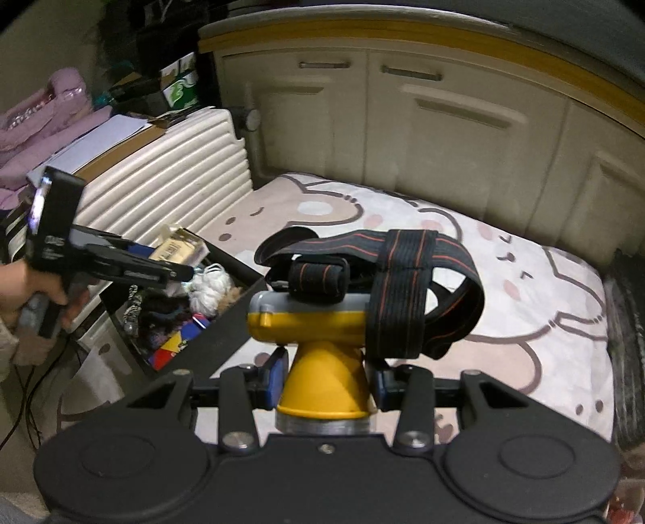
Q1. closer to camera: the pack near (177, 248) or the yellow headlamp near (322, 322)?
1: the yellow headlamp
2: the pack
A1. 1

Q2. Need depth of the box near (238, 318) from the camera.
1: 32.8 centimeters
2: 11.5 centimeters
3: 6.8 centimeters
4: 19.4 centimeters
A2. 1

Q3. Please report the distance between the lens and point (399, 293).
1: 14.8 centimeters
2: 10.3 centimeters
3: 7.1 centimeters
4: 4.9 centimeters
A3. 2

